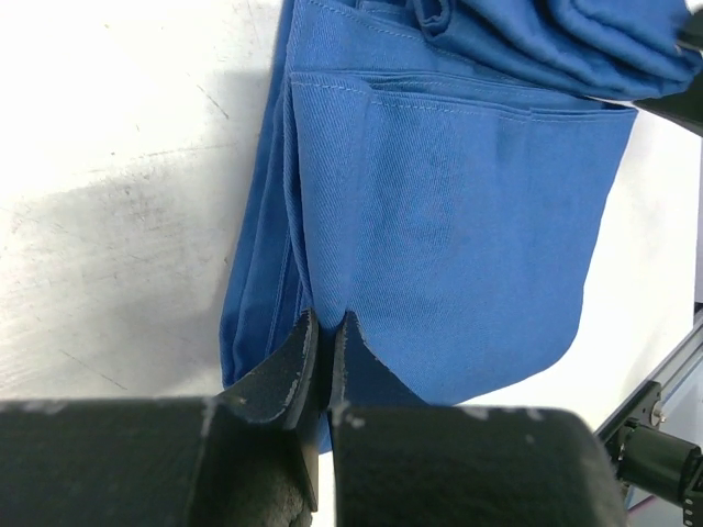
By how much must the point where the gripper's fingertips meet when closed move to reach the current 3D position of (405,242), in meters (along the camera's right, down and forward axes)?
(0.029, -0.028, 0.037)

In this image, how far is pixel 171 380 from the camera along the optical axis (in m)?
0.171

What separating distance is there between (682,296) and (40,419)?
65.9 centimetres

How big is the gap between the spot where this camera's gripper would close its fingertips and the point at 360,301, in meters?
0.033

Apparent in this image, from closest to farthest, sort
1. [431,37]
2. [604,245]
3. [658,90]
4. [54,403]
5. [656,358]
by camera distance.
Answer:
[54,403] < [431,37] < [658,90] < [604,245] < [656,358]

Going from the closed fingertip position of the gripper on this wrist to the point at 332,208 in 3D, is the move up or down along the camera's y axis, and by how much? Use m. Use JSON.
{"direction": "up", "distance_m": 0.037}

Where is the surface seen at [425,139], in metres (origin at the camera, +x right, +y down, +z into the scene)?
(0.032, -0.055, 0.183)

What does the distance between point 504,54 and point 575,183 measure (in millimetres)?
94

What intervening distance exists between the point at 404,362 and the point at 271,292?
71 millimetres

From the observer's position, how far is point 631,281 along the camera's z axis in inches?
16.69

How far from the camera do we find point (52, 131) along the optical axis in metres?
0.138

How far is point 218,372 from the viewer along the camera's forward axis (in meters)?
0.182

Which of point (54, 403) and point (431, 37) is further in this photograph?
point (431, 37)

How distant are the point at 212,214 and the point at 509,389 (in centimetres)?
24.8

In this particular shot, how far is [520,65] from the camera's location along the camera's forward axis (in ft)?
0.701

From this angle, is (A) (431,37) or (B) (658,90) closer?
(A) (431,37)

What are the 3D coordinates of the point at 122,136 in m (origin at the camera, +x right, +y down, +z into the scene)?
(-0.079, -0.046, 0.150)

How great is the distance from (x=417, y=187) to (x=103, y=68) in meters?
0.124

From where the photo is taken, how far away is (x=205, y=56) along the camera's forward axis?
0.535 feet

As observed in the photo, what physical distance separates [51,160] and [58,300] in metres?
0.046

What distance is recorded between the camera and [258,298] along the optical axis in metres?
0.162

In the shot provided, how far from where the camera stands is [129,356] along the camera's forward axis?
160 mm

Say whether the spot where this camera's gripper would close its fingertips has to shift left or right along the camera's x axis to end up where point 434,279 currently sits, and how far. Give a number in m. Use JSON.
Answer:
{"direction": "right", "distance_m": 0.044}

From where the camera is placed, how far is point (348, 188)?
14.3cm

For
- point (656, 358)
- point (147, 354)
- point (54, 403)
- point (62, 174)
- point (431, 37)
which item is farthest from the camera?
point (656, 358)

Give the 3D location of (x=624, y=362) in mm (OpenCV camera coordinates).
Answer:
(283, 97, 440)
